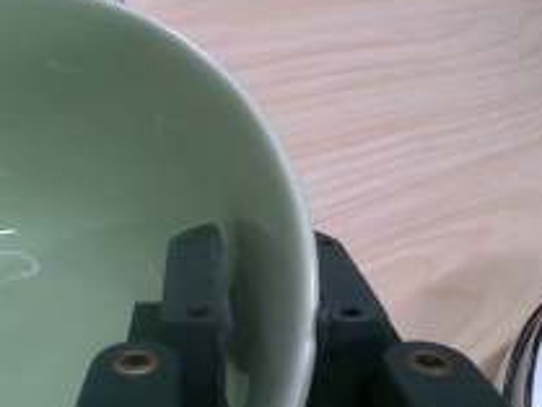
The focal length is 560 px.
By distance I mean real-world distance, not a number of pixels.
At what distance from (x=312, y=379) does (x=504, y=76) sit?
30.5cm

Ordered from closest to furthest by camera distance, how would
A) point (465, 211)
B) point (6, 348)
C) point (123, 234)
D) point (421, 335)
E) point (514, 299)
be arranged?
1. point (6, 348)
2. point (123, 234)
3. point (421, 335)
4. point (514, 299)
5. point (465, 211)

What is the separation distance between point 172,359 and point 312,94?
20.9 cm

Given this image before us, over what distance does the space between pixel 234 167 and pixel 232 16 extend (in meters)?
0.187

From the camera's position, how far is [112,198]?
0.492 feet

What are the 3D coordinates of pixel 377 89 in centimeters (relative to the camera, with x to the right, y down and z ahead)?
(5.0, -5.5, 28.4)

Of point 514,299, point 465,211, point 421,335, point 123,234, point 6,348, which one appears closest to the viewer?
point 6,348

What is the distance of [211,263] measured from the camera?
88 mm

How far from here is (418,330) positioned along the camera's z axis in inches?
8.18

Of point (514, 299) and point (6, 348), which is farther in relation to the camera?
point (514, 299)

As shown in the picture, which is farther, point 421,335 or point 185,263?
point 421,335

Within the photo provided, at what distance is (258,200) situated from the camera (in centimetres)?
9.8

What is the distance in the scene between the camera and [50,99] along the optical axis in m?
0.130

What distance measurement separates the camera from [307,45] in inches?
11.15

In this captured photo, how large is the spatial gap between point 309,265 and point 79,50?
72mm

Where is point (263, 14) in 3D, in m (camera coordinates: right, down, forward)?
(-0.005, -0.093, 0.284)

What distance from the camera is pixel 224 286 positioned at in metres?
0.083

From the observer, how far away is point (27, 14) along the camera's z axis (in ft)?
0.359

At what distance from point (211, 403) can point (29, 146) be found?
98 mm

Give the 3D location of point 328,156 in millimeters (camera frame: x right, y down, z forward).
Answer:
(23, -19, 242)

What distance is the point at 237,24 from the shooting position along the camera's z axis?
0.887 ft

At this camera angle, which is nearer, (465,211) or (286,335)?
(286,335)
